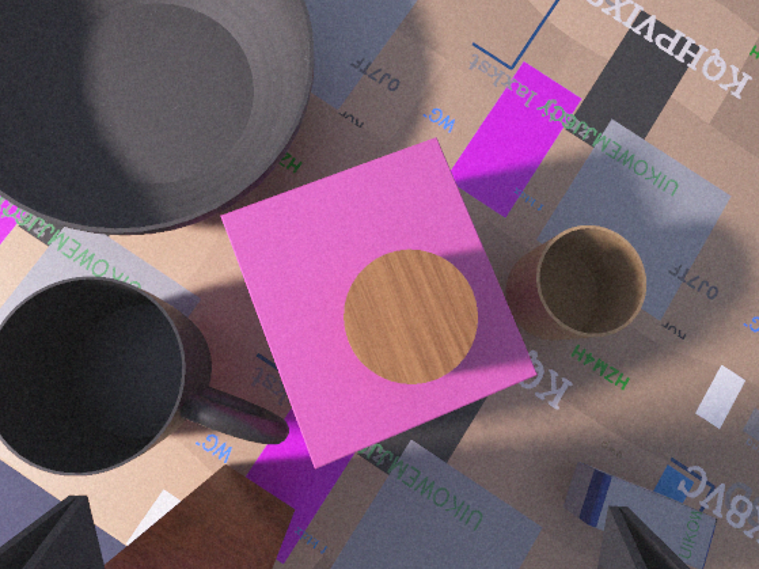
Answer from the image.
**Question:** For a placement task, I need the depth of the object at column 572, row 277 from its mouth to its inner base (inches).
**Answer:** ~2 inches.

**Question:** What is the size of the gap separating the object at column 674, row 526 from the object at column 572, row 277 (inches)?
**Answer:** ~2 inches.

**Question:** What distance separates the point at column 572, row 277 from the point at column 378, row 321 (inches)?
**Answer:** ~6 inches.

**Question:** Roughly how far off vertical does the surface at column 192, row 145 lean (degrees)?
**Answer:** ~90 deg.

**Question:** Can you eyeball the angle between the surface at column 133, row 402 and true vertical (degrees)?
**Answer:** ~90 deg.

